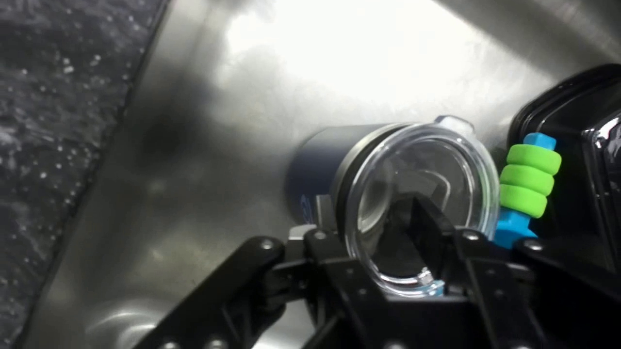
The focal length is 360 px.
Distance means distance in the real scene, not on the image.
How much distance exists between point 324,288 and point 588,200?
0.282 meters

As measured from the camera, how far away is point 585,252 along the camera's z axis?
0.982 feet

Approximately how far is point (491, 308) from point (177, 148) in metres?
0.204

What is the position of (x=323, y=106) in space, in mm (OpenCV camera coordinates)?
(9, -50, 257)

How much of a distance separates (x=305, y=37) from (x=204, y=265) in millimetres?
173

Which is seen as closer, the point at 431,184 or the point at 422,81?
the point at 431,184

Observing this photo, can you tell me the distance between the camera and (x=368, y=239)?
179 mm

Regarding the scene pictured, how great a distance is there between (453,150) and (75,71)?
160mm

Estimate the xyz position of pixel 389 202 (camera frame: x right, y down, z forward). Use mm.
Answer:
(40, 13, 181)

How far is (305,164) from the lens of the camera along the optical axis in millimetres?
238

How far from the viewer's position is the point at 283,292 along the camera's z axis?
0.388 feet

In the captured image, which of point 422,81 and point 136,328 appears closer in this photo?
point 136,328

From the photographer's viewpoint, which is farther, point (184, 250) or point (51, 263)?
point (184, 250)

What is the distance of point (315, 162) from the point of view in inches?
8.76

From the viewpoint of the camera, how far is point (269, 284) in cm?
11.3

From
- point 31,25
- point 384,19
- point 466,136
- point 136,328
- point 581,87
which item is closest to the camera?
point 31,25

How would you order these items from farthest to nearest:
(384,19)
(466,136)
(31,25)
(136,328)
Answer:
1. (384,19)
2. (136,328)
3. (466,136)
4. (31,25)

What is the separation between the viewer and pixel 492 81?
293mm

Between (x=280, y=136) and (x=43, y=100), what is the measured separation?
162 mm

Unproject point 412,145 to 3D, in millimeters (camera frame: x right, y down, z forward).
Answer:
(50, -15, 175)

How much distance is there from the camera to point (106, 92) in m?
0.101

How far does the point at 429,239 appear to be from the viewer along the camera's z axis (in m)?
0.147

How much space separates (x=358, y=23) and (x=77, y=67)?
0.203 metres
